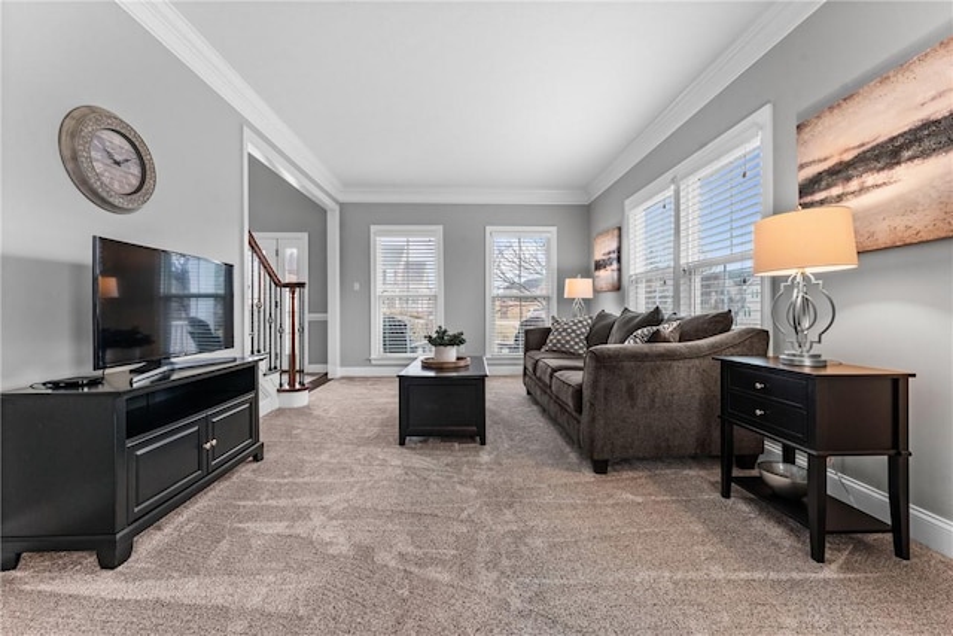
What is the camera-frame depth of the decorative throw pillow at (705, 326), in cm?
261.3
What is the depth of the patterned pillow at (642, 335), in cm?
281.6
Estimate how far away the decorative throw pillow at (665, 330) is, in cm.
268.2
